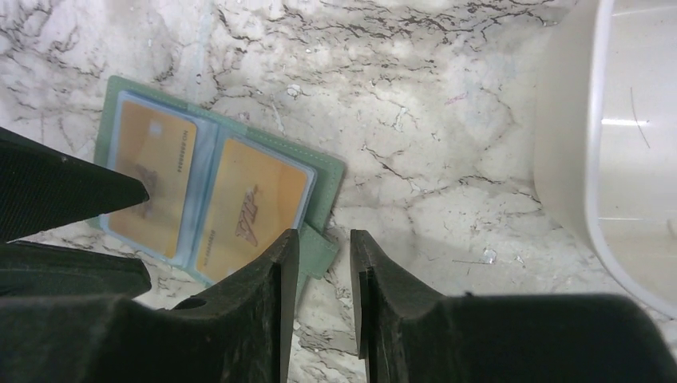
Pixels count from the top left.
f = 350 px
Nearer to camera: the surface at (138, 127), or the surface at (45, 221)?
Answer: the surface at (45, 221)
Relative to the camera, is the surface at (497, 112) farther off than the surface at (238, 49)?
Answer: no
Check if the surface at (281, 140) is closer to camera than the surface at (76, 86).
Answer: yes
